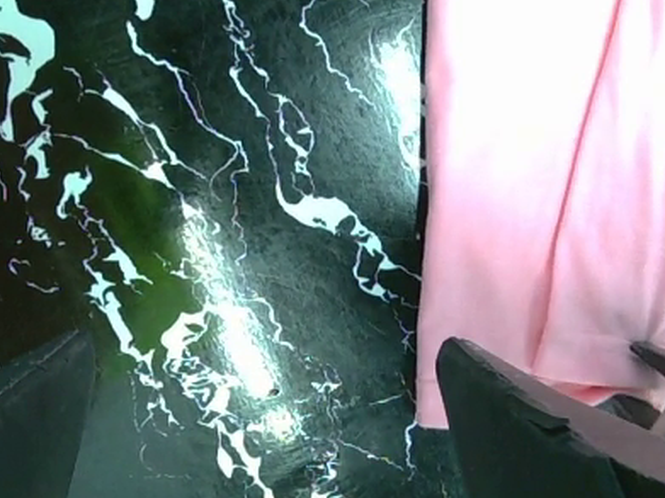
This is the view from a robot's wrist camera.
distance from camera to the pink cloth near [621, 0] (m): 0.259
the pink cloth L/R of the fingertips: right
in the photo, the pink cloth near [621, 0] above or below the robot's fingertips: above
